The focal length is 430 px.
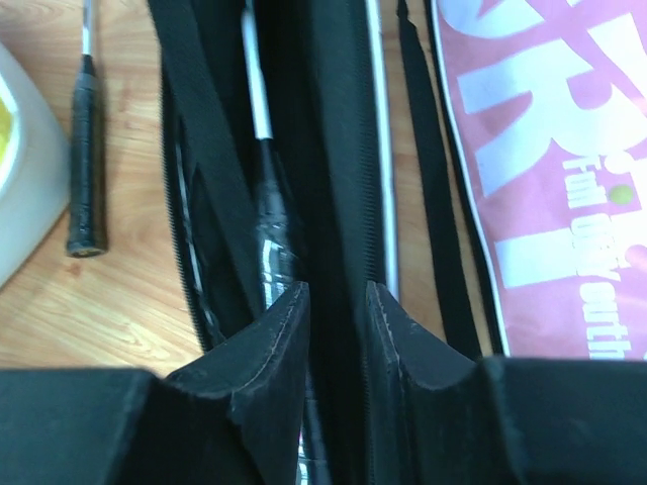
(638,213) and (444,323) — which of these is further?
(444,323)

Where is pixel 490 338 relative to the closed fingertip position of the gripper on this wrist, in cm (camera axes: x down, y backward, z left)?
(3.9, -10.1, -9.9)

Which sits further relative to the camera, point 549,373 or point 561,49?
point 561,49

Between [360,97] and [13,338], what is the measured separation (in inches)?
16.12

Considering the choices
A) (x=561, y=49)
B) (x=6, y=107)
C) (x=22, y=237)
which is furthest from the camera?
(x=22, y=237)

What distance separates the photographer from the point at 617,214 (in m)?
0.224

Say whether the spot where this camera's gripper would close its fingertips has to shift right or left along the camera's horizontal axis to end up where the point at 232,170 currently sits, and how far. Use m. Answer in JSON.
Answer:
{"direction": "left", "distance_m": 0.033}

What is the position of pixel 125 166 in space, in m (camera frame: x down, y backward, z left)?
(-0.070, -0.399, 0.180)

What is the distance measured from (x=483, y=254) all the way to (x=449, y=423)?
0.726ft

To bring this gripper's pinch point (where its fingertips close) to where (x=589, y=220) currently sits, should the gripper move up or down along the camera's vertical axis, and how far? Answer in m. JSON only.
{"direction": "up", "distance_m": 0.029}

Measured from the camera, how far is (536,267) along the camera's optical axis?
23.7cm

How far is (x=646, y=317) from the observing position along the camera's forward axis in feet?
0.677

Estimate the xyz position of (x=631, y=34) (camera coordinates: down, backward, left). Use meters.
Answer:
(-0.120, -0.242, -0.178)

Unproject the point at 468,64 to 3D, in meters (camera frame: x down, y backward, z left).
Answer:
(-0.118, -0.282, -0.096)

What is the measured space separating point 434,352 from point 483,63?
9.92 inches

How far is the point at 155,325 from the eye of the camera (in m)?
0.347

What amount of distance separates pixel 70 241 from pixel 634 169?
40.4 centimetres

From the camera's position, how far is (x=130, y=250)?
0.374 m

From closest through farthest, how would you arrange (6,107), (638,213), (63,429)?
1. (63,429)
2. (638,213)
3. (6,107)

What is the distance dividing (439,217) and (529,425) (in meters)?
0.254

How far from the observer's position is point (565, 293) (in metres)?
0.226

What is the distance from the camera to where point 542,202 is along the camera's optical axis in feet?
0.800

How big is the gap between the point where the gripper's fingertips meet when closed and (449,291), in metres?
0.144

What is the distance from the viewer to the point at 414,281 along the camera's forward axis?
0.280 metres

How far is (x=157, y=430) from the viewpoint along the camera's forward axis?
0.128ft

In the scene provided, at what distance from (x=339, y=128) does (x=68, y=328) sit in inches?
13.38
